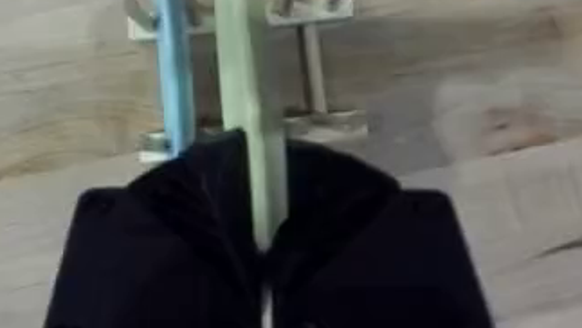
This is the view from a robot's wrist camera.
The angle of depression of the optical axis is 87°.
